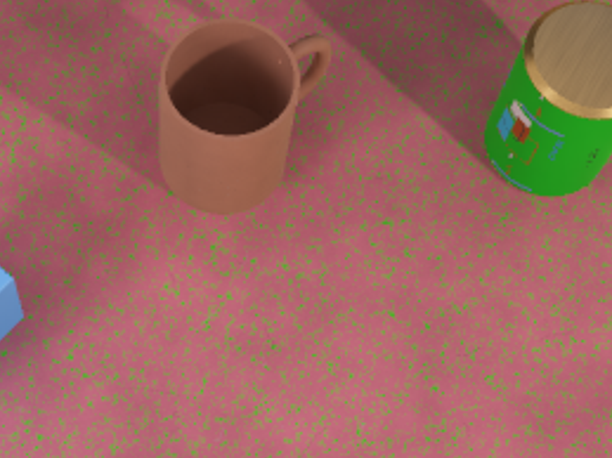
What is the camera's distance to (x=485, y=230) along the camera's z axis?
2.820 ft

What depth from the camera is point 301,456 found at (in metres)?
0.793

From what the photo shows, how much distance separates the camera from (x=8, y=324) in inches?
31.29

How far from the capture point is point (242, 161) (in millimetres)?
783

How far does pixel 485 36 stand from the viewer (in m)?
0.913

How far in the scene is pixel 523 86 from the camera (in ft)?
2.600
